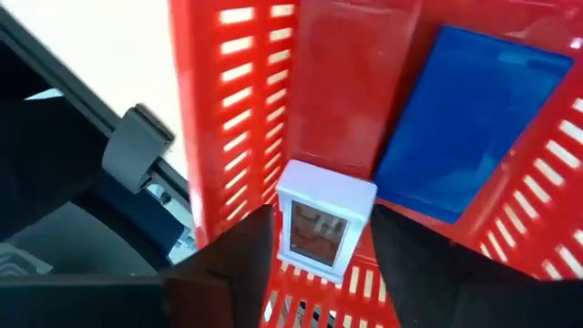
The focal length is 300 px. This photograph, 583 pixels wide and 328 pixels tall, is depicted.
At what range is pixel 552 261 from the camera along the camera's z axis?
8.8 cm

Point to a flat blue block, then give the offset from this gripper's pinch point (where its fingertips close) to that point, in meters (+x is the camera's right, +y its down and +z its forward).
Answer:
(465, 119), offset (0.043, -0.033, -0.017)

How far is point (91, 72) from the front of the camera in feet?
0.481

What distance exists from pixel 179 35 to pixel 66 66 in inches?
5.20

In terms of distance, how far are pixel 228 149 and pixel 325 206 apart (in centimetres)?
3.7

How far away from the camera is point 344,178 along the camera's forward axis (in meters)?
0.105

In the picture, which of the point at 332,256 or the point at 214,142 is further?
the point at 332,256

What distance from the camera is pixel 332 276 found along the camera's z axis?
0.444 feet

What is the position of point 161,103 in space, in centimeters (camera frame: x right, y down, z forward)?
(-6.4, -3.0, 14.4)

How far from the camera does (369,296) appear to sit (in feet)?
0.497

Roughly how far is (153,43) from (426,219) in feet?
0.465

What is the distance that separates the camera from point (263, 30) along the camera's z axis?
86mm

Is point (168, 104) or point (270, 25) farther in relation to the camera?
point (168, 104)

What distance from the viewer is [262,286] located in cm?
8.7

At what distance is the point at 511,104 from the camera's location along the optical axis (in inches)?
3.40

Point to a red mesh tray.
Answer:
[237, 109]

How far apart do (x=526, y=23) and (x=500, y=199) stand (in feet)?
0.207

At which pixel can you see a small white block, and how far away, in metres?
(322, 218), 0.104 metres

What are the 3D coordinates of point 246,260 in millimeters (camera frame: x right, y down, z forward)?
(-11, 22, 67)

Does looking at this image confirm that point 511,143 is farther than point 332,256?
No
